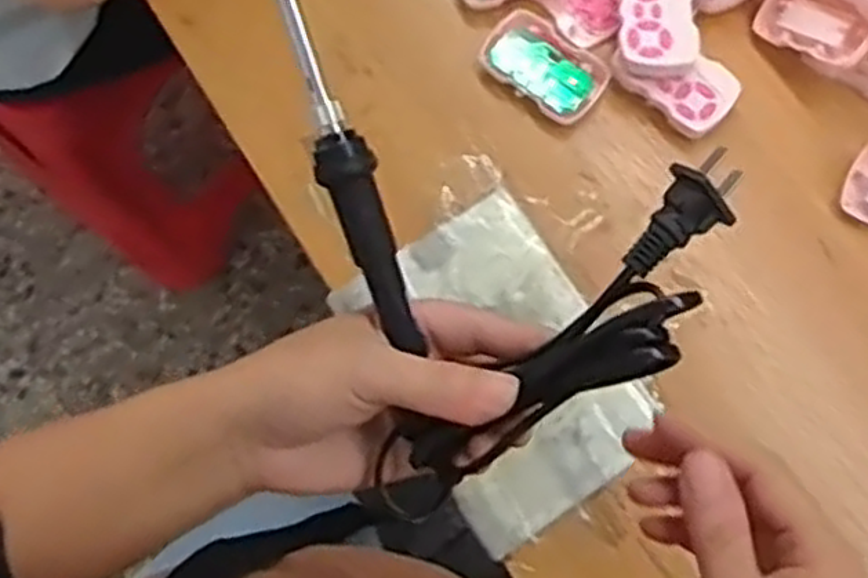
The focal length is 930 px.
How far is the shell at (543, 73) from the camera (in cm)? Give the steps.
Endpoints: (493, 28), (595, 103)
Real size ≈ 9.3 cm
Size in pixels = sqrt((595 - 493)^2 + (103 - 28)^2) = 127 px
Distance = focal length * real size / size in pixels = 930 * 9.3 / 127 = 68.1 cm
